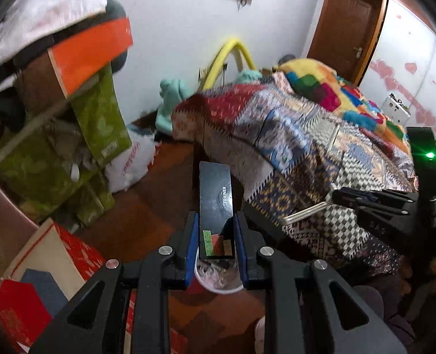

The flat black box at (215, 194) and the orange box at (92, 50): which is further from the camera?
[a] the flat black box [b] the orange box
b
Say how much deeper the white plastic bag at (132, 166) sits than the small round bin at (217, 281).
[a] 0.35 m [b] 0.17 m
b
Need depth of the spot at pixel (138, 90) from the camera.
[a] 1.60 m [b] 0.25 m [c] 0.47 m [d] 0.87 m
d
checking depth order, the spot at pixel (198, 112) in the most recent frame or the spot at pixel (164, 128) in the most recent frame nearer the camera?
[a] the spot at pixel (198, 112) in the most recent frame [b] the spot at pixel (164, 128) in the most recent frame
a
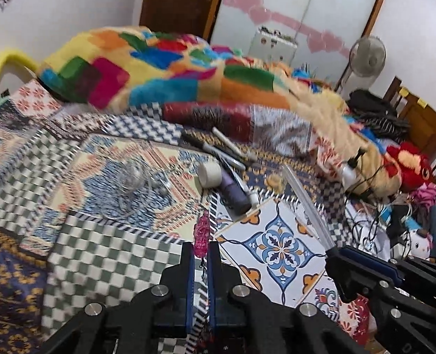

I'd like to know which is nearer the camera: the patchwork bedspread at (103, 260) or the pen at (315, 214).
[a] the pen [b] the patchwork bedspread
a
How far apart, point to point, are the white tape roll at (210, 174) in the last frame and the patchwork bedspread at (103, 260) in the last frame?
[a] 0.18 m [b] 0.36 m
a
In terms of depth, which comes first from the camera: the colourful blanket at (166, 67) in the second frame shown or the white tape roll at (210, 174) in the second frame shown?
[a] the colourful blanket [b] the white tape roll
b
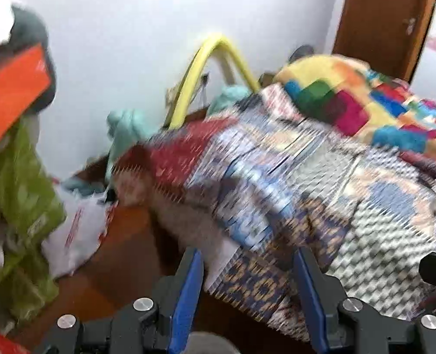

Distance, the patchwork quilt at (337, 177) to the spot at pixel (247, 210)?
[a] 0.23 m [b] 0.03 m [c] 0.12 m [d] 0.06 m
a
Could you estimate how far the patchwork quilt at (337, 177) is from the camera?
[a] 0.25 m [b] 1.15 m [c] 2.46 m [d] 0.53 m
d
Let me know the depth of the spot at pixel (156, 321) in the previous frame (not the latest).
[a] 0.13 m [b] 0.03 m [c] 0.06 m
c
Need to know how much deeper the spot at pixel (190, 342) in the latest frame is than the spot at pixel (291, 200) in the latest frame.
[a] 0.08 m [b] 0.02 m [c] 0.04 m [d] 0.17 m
a
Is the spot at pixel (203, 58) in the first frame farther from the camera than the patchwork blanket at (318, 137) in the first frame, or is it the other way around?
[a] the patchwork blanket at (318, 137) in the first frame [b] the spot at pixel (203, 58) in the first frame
b
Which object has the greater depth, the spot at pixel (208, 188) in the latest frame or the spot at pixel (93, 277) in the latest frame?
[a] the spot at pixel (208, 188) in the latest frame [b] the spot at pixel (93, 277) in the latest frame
b
